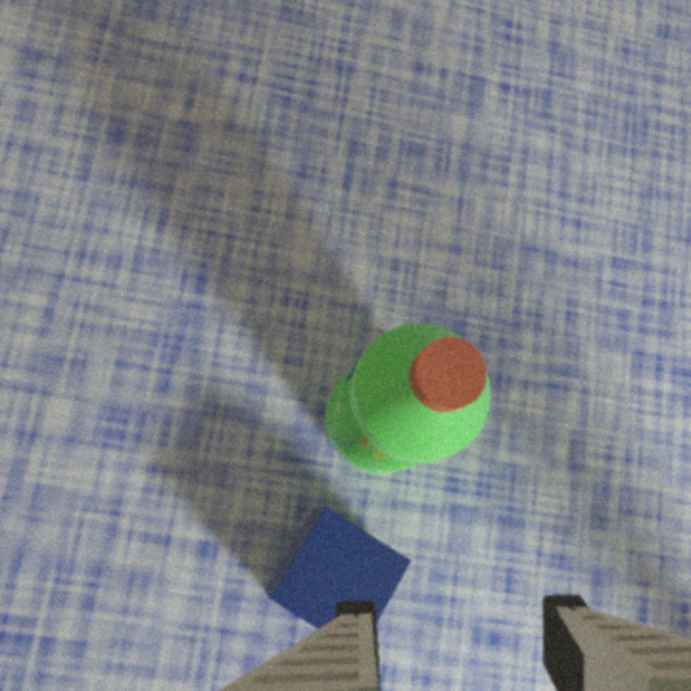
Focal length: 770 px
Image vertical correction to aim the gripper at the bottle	Up
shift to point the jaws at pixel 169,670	Left 118 millimeters; down 140 millimeters
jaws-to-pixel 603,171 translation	Right 151 millimeters; up 139 millimeters; forward 389 millimeters
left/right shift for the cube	Left 29 millimeters
